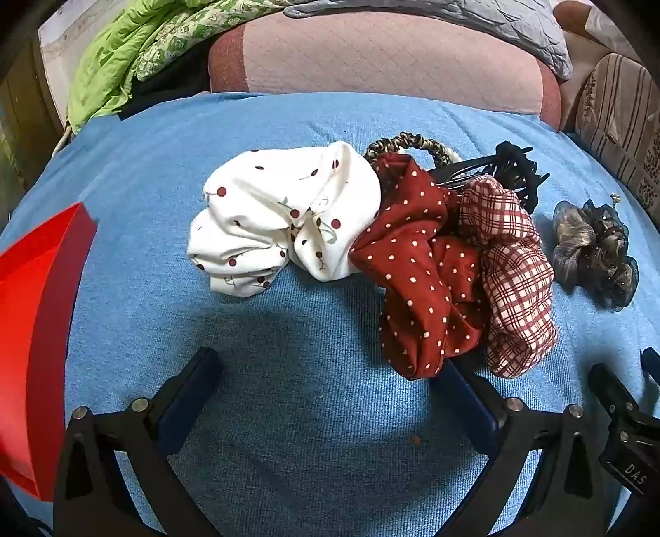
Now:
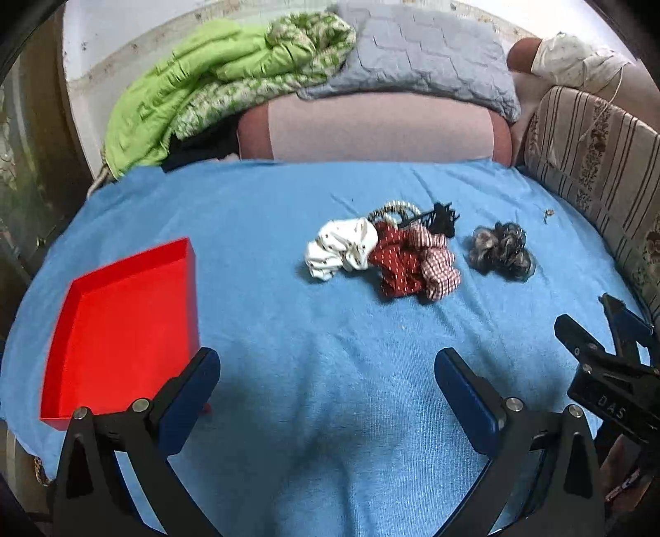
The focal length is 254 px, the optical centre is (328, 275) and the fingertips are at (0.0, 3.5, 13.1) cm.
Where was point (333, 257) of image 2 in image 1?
[254, 248]
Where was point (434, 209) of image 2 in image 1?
[501, 154]
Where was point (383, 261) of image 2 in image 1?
[391, 263]
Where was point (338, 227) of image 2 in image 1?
[261, 166]
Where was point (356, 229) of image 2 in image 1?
[317, 173]
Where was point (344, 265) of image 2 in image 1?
[296, 264]
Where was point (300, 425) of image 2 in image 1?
out of view
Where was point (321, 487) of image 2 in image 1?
out of view
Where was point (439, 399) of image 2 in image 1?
out of view
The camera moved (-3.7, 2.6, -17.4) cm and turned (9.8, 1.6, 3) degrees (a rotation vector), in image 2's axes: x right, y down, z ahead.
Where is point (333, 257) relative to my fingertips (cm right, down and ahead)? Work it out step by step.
In image 1: (254, 248)
Lens distortion: small
With the camera's turn undone = (254, 248) rotated by (-9.8, -1.6, -3) degrees = (246, 296)
Disparity in x = 246 - 333 = -87 px
Pixels from centre = 246 - 328 = -82 px
Depth = (focal length * move right - pixels from centre * move ahead) / disparity = (254 * (-3.7) - (-82) * (-17.4)) / (-87) = (-939.8 - 1426.8) / (-87) = -2366.6 / (-87) = 27.2 cm
Right of the camera = (x - centre x) * depth / focal length = (333 - 328) * 27.2 / 254 = 0.5 cm
Down from the camera = (y - centre y) * depth / focal length = (257 - 275) * 27.2 / 254 = -1.9 cm
From the fingertips = (right, down, depth) - fingertips = (0.5, -1.9, 27.2) - (0.0, 3.5, 13.1) = (0.5, -5.4, 14.1) cm
Between the fingers? no
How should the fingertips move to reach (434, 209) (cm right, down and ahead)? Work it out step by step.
In image 1: (501, 154)
Lens distortion: too large to triangulate
Estimated depth ~ 30.8 cm
Right of the camera ~ 14.2 cm
Down from the camera ~ -8.8 cm
From the fingertips = (right, down, depth) - fingertips = (14.2, -8.8, 30.8) - (0.0, 3.5, 13.1) = (14.2, -12.3, 17.7) cm
Between the fingers? no
